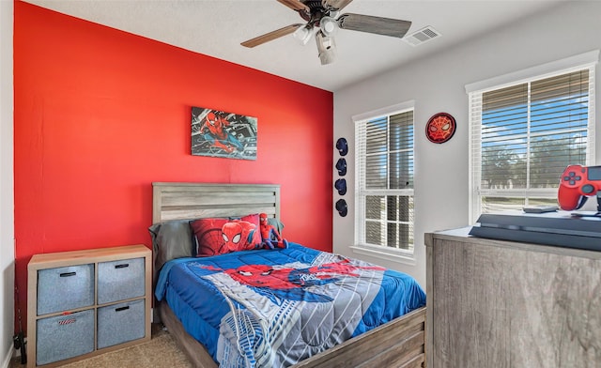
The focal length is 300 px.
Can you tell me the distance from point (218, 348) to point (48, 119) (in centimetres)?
237

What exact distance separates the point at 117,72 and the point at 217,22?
3.54 feet

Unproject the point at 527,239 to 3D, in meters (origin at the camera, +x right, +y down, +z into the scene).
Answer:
(0.45, 0.11, 0.59)

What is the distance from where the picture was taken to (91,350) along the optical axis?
226cm

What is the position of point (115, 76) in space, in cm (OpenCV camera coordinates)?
(-174, -101, 279)

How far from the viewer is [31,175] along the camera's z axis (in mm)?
2402

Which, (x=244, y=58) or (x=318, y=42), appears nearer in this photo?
(x=318, y=42)

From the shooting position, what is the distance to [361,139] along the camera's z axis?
409cm

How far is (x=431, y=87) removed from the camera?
3197mm

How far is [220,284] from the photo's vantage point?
1980mm

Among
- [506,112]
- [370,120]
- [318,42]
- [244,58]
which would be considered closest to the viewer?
[318,42]

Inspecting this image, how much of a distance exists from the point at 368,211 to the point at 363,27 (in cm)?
253

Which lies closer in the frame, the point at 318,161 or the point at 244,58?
the point at 244,58

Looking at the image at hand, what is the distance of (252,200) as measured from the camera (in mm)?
3549

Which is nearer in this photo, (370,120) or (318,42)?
(318,42)

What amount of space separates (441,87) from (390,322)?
2422 mm

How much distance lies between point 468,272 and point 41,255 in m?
2.99

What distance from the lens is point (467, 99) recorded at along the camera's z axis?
290 cm

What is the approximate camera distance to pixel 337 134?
4375 millimetres

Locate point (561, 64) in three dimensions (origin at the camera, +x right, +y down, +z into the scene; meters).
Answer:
(2.03, -0.93, 2.32)

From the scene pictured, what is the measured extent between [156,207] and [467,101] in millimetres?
3218

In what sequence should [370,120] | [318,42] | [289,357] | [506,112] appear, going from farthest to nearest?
1. [370,120]
2. [506,112]
3. [318,42]
4. [289,357]

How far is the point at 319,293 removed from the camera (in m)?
1.81
